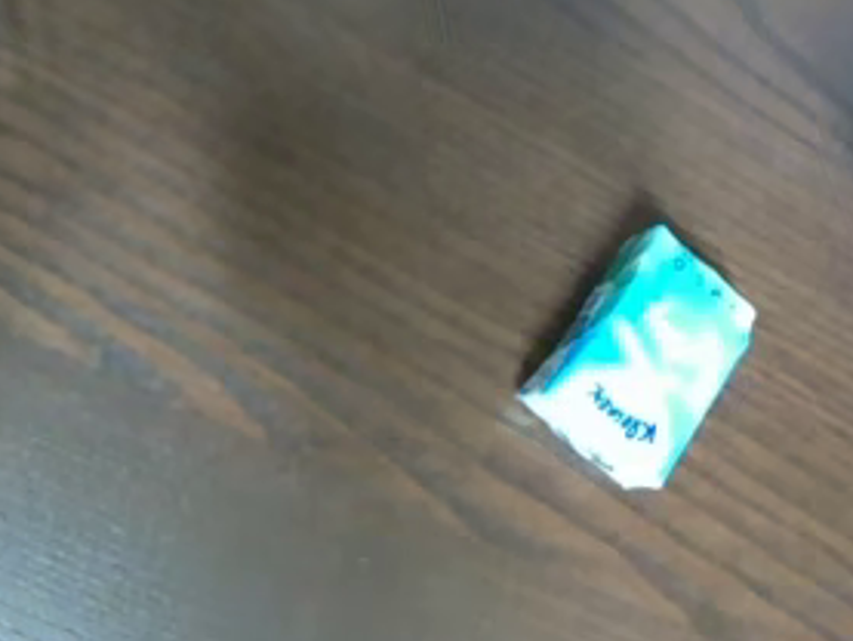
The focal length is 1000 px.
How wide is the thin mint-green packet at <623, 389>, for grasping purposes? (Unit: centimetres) 5.1 centimetres
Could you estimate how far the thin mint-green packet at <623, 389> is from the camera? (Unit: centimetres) 32.8 centimetres
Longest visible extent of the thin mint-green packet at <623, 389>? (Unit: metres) 0.075 metres
